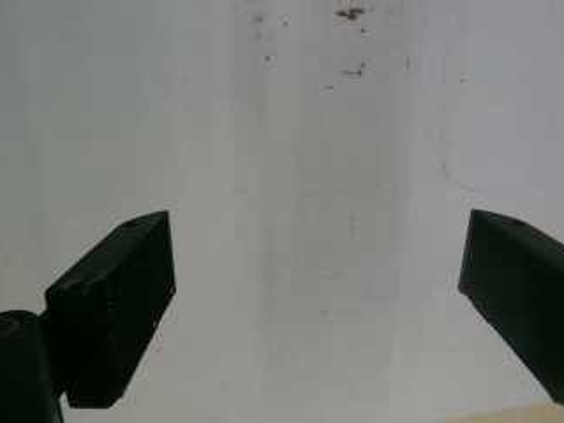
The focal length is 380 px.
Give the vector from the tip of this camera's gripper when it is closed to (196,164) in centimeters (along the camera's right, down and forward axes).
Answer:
(-6.1, -3.5, 12.2)

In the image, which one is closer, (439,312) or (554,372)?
(554,372)

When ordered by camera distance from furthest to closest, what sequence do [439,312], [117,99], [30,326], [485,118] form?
1. [439,312]
2. [485,118]
3. [117,99]
4. [30,326]

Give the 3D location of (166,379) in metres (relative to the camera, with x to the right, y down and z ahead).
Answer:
(-0.082, 0.119, 0.270)

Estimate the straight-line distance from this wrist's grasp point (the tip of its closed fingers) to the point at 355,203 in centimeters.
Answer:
15.0

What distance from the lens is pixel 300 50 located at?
0.226 m

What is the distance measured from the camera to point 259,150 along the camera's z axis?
0.238 meters

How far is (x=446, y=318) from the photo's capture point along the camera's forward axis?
0.292 meters

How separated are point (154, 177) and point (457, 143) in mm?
198

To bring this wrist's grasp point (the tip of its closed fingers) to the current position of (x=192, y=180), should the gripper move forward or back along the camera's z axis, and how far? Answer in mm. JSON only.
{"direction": "forward", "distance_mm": 124}

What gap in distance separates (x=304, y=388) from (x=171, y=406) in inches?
3.84

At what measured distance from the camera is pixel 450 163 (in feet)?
0.850

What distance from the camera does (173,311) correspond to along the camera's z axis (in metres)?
0.257

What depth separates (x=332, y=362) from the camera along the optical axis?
0.287m

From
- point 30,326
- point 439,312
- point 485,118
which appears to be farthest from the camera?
point 439,312

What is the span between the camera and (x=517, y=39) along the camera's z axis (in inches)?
9.60

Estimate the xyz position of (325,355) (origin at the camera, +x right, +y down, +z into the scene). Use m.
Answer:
(0.032, 0.107, 0.284)

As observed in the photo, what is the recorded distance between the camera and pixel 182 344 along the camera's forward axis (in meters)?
0.265

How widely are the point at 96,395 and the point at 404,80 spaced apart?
0.234 metres

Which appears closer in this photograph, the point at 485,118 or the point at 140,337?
the point at 140,337

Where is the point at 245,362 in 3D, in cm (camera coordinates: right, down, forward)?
(-2.6, 10.9, 27.6)

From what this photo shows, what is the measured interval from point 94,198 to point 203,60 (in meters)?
0.105

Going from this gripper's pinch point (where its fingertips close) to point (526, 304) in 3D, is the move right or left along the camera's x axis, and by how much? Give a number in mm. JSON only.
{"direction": "right", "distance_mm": 41}

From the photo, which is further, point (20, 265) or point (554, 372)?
point (20, 265)

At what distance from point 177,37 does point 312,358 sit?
23.3 cm

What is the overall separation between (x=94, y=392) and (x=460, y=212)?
0.259 meters

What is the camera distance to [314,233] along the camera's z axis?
0.846ft
